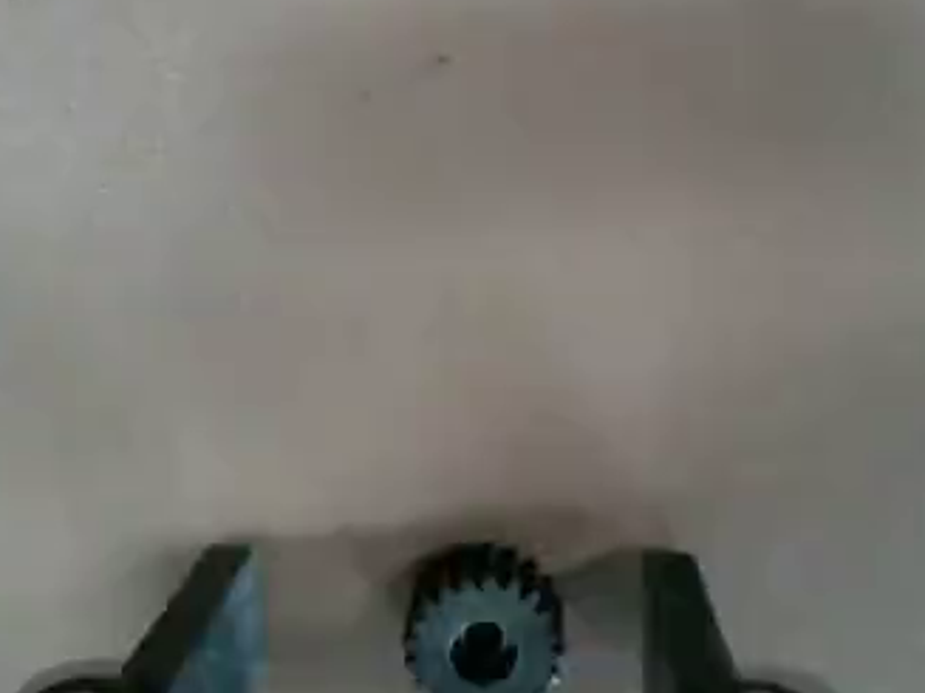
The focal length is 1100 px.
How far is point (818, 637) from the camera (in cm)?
15.6
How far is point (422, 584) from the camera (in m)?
0.15
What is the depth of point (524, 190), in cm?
14.7
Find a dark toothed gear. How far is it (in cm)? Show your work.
Position in the image: (485, 620)
Edge pixels: (405, 630), (561, 630)
Apparent size = 561 - 405 = 156 px
True size ~ 2.1 cm
Depth = focal length * true size / apparent size = 1100 * 2.1 / 156 = 14.8 cm
